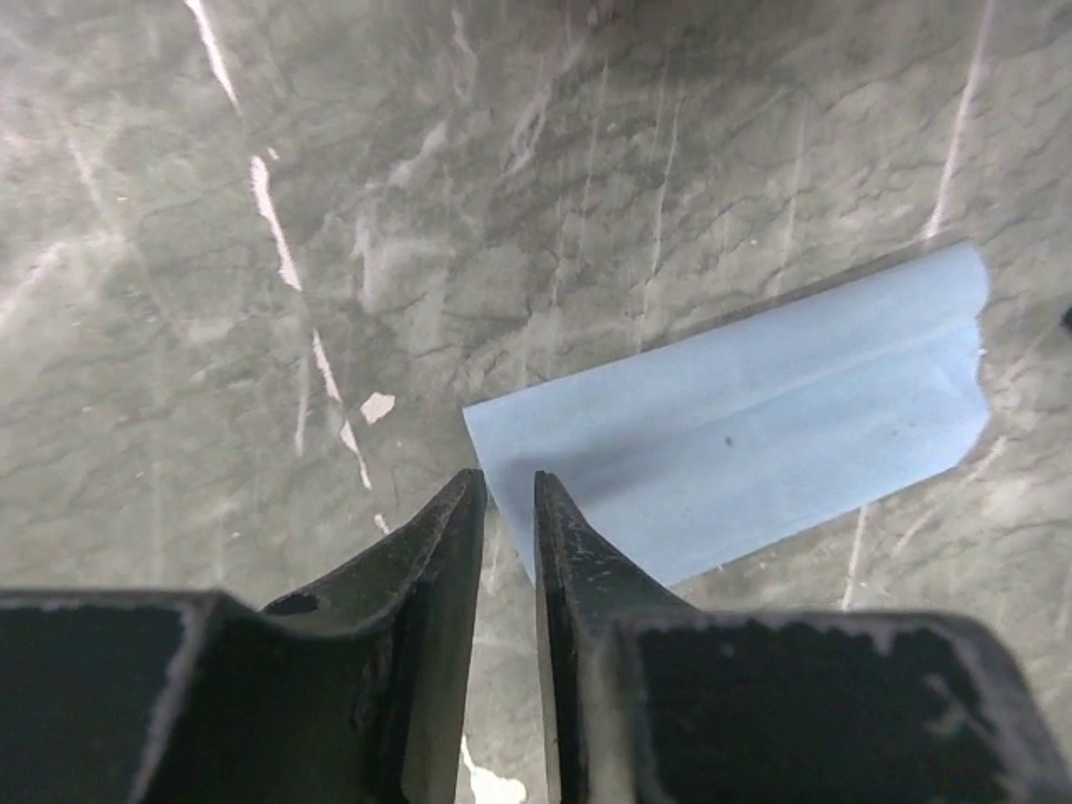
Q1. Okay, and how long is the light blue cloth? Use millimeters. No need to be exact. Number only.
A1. 139

